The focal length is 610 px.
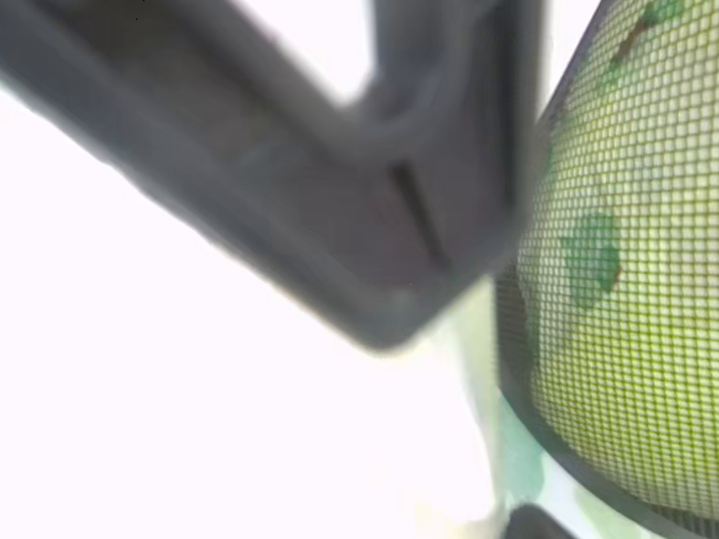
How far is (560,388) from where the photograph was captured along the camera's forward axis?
0.925ft

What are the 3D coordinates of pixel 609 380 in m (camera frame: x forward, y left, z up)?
(0.258, -0.084, -0.035)

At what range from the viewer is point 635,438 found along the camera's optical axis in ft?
0.88

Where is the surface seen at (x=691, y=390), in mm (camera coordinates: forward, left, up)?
(233, -99, -33)

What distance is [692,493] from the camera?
0.906 feet

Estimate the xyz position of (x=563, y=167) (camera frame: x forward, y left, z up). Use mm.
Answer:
(236, -67, 34)

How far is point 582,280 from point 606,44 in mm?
76

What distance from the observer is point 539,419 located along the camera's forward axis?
302 mm

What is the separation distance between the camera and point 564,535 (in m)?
0.10

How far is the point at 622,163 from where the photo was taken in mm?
209

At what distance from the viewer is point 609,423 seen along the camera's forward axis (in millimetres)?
273

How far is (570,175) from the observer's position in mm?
232

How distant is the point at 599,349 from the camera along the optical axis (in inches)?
9.95
